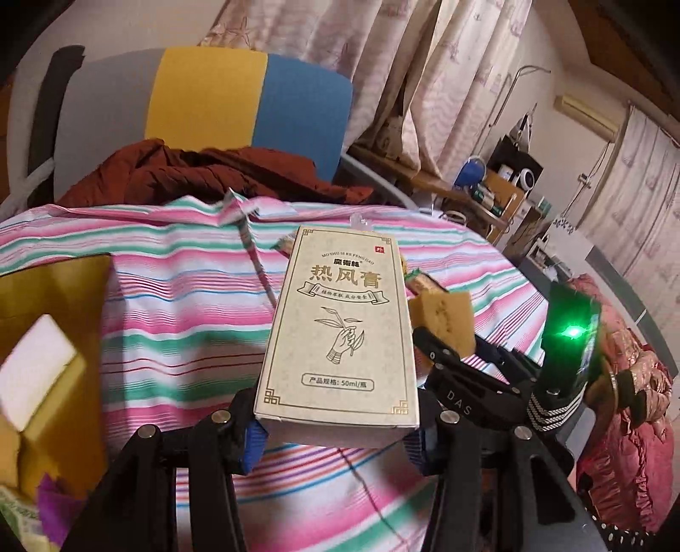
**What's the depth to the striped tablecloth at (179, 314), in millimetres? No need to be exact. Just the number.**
201

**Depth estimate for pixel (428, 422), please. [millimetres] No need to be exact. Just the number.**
73

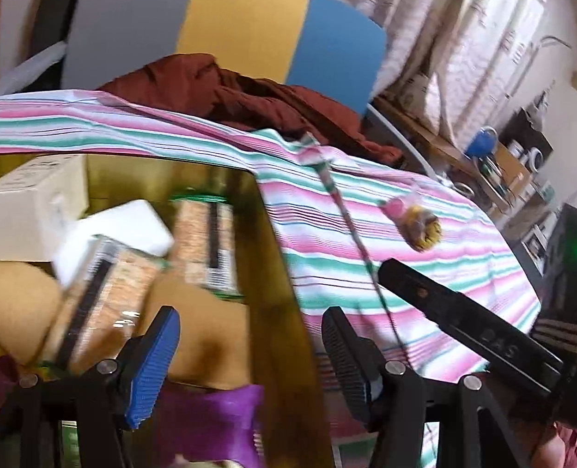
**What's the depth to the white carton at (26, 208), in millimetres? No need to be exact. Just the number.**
110

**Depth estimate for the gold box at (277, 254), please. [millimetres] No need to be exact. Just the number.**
198

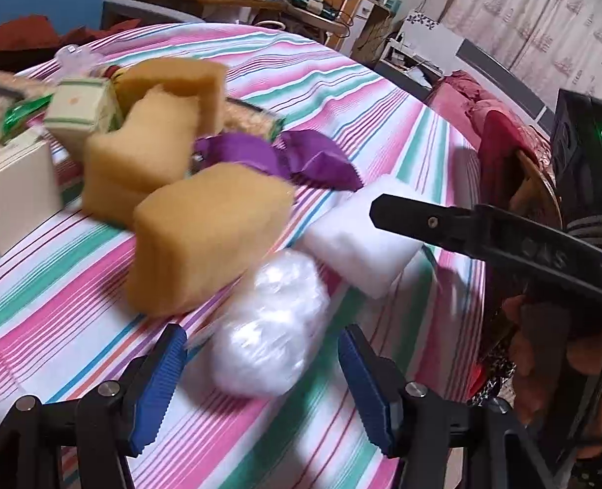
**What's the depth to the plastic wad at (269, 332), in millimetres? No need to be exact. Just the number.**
106

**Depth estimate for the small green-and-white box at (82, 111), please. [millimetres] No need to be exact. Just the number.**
106

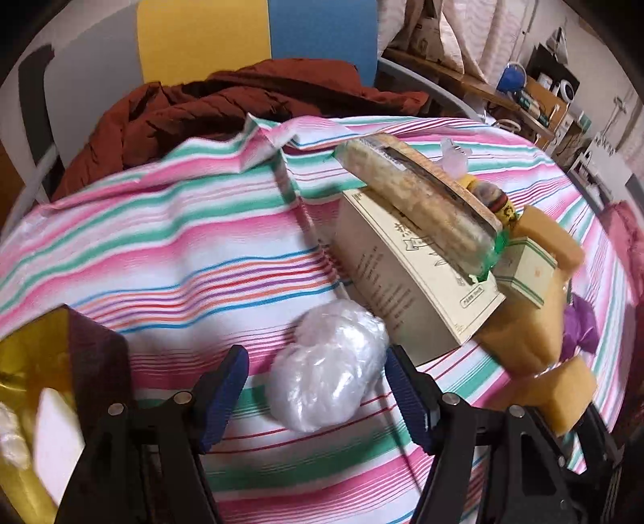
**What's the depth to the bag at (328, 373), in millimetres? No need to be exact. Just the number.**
94

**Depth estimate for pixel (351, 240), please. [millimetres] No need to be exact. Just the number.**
136

